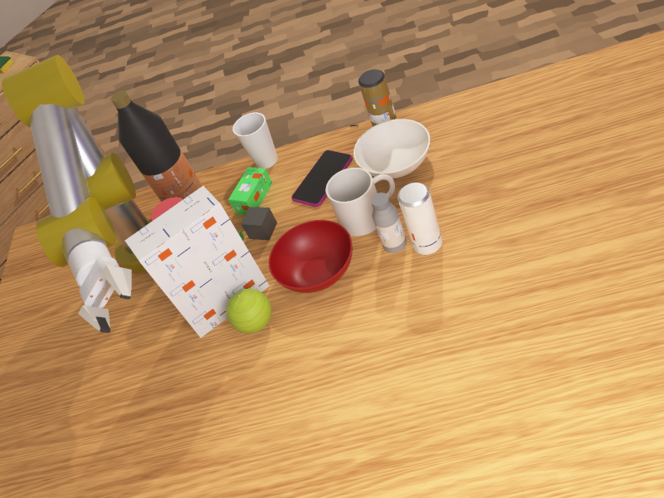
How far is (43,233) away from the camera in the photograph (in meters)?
1.163

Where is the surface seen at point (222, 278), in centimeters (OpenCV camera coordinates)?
(-18.7, 5.0, 117.6)

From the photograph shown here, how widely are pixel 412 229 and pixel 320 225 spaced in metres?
0.189

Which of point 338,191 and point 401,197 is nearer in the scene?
point 401,197

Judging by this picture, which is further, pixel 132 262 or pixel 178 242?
pixel 132 262

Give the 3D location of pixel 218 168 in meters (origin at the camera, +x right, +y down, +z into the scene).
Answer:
(-0.249, -0.178, 1.512)

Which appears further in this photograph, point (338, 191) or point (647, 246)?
point (338, 191)

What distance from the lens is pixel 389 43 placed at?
8.895ft

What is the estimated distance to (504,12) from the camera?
2.624 m

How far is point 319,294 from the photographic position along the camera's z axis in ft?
3.966

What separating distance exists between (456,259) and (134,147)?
0.608 meters

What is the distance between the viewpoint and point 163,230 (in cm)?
108.6

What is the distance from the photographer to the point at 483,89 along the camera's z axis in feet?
4.680

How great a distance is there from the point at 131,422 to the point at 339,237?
0.475 m

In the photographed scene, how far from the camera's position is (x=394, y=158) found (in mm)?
1366

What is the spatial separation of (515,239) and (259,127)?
59.3 centimetres

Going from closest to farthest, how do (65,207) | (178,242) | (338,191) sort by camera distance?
1. (178,242)
2. (65,207)
3. (338,191)

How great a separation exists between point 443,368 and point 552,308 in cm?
19.2

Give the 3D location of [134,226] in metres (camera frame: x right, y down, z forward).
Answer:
(-0.376, -0.044, 1.314)

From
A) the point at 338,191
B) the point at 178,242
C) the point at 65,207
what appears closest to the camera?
the point at 178,242

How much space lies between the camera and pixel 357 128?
1463 mm

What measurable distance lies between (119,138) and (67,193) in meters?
0.154

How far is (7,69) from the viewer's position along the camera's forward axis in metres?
2.256
